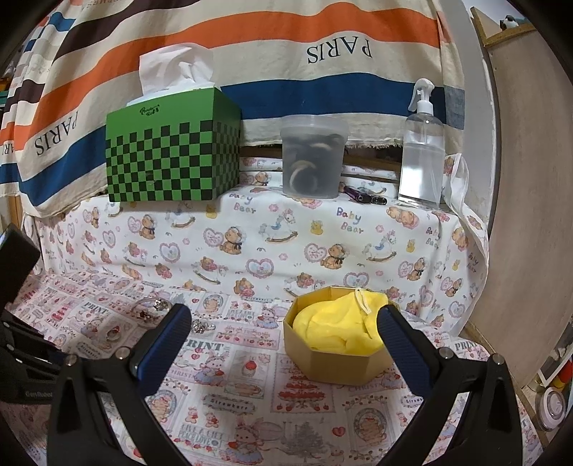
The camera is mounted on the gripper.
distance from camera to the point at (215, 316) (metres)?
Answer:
0.257 metres
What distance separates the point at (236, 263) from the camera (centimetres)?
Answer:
28.6 centimetres
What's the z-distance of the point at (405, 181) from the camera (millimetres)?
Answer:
293 millimetres
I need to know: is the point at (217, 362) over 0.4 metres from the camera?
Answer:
no
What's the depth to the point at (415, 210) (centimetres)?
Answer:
25.2 centimetres
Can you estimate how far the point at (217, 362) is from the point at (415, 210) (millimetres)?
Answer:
296 millimetres
